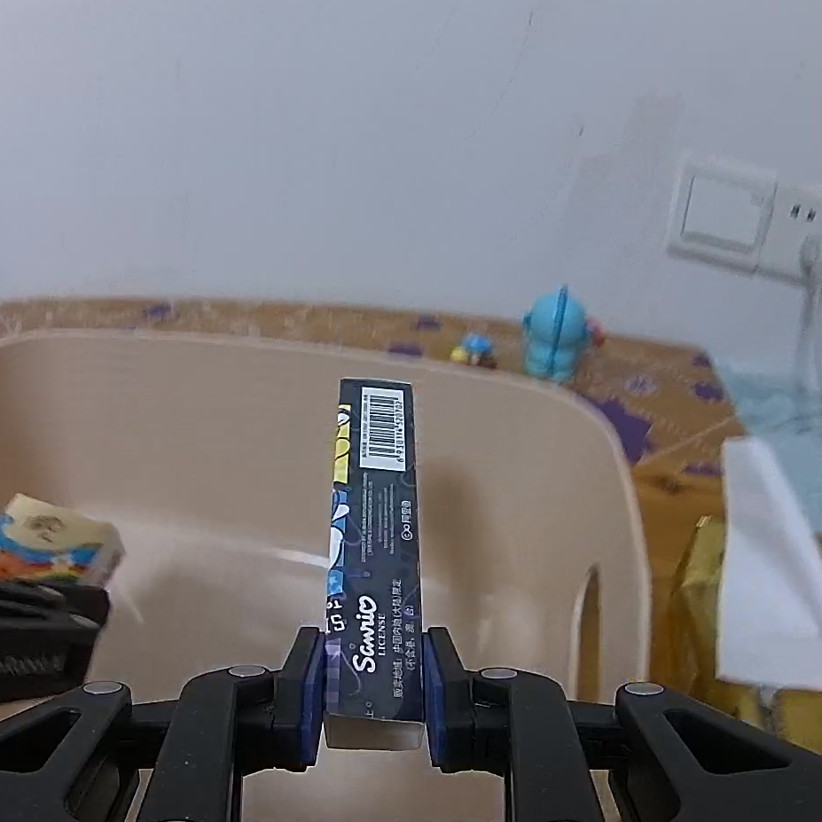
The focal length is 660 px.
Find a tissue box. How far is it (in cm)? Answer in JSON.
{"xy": [372, 579], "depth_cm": 14.3}
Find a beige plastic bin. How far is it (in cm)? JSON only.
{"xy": [200, 442], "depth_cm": 30.8}
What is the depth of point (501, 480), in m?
0.28
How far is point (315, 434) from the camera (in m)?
0.29
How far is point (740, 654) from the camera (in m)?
0.22
